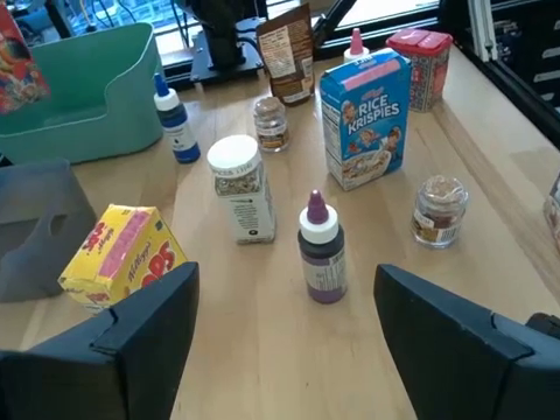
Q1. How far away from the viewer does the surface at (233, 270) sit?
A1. 37.4 centimeters.

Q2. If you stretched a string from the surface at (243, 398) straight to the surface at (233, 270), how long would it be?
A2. 12.2 centimeters.

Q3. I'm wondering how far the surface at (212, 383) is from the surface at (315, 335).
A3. 9.2 centimeters.

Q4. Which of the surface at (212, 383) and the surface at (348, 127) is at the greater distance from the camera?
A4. The surface at (348, 127).

